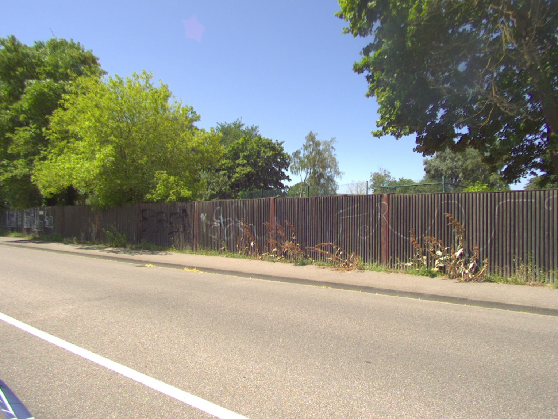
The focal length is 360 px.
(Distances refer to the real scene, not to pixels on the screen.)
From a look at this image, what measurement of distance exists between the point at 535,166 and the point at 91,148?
21596 mm

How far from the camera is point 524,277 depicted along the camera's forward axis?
26.1ft

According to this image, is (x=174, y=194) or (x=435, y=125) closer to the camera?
(x=174, y=194)

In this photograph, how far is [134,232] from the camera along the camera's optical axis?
17.5 m

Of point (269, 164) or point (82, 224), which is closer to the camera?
point (82, 224)

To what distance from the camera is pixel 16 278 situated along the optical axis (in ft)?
30.9

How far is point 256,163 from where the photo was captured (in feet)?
223

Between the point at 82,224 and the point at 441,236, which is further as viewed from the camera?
the point at 82,224

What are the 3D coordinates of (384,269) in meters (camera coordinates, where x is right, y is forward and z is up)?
(2.85, 9.73, -1.57)

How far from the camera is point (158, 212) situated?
16.3 metres

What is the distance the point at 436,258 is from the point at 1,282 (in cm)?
1057

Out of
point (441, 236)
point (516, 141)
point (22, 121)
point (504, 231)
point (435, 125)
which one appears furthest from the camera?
point (22, 121)

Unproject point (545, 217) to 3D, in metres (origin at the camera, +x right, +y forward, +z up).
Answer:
(5.82, 7.85, -0.17)

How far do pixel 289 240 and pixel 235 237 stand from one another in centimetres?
245

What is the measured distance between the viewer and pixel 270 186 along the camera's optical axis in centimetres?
7531

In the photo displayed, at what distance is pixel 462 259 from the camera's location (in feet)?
28.5

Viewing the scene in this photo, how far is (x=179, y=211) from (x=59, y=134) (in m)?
8.45

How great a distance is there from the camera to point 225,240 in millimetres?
13737

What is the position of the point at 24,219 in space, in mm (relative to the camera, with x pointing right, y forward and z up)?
(-17971, 26057, -704)

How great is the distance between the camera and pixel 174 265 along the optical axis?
11595 millimetres

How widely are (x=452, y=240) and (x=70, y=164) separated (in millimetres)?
16581

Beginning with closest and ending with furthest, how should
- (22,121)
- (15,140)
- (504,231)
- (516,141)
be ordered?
(504,231)
(516,141)
(22,121)
(15,140)

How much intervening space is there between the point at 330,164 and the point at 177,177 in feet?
201
